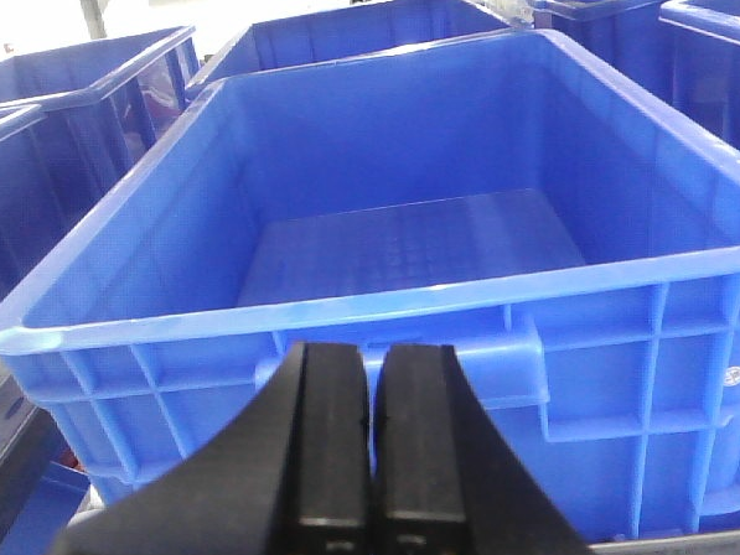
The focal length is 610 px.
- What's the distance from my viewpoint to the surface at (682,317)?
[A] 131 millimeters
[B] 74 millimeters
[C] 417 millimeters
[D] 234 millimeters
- [D]
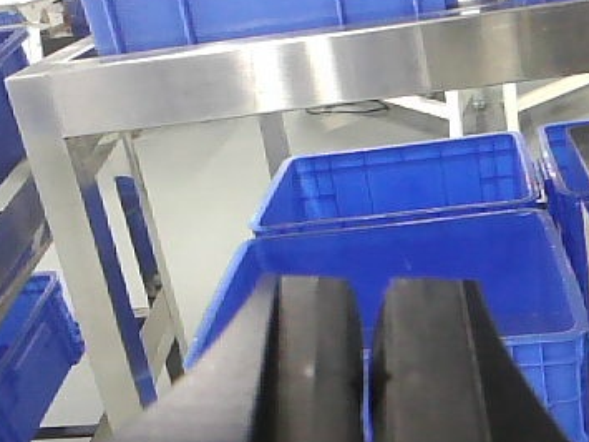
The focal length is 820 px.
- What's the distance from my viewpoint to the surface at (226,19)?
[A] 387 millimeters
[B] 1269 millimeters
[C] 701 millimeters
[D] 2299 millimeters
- [C]
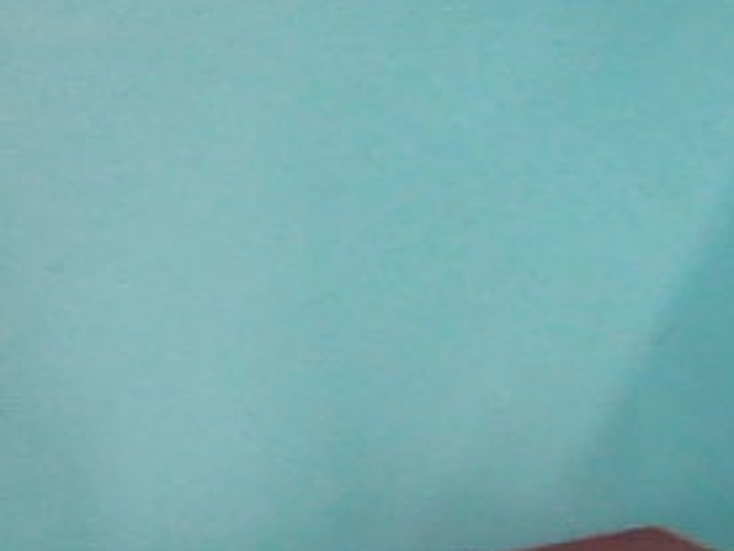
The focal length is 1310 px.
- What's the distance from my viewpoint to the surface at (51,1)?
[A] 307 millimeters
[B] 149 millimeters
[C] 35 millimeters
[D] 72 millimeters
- [B]
